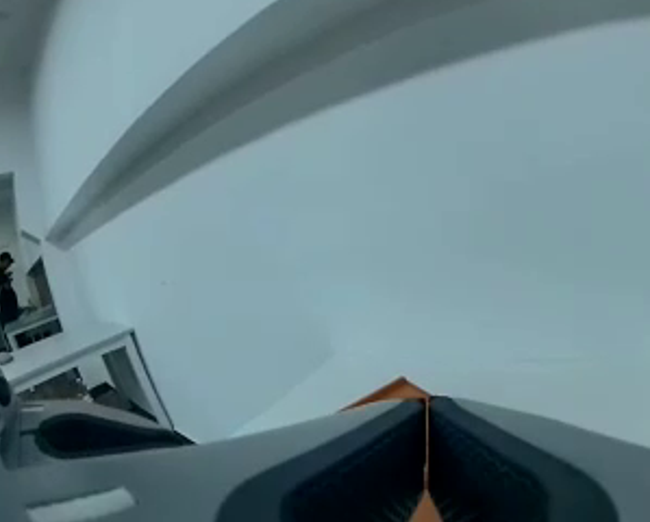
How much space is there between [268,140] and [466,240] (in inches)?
19.83

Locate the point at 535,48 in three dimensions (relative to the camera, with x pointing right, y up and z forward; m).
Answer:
(0.290, 0.320, 0.359)

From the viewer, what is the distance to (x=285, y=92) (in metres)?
0.688

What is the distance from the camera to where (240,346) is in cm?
110.2

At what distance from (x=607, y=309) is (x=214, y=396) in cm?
141.9

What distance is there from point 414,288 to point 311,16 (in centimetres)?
53.6

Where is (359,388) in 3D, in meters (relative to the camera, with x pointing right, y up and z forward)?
(0.060, -0.254, 0.644)

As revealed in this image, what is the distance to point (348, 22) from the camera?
54.2cm

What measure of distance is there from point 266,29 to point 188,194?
63.2 cm

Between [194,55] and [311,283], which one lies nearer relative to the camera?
[194,55]

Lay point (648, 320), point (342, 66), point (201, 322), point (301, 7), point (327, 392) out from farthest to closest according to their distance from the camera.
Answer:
point (201, 322) > point (327, 392) > point (342, 66) > point (301, 7) > point (648, 320)

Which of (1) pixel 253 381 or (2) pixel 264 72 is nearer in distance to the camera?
(2) pixel 264 72

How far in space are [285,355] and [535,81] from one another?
2.938 ft

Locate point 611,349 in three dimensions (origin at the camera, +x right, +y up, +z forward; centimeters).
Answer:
(46.7, -16.2, 40.4)

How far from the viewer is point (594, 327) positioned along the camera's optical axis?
0.415 m

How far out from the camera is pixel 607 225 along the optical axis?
362 millimetres

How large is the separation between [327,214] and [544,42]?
20.39 inches

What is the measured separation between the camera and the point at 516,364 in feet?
1.689

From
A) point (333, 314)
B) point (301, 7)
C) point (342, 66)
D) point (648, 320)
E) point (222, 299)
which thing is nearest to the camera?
point (648, 320)

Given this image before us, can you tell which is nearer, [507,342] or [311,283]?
[507,342]

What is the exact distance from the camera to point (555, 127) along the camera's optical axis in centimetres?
37.5

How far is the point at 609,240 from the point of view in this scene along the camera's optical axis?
0.365 m

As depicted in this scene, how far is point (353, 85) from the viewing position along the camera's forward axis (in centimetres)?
57.8
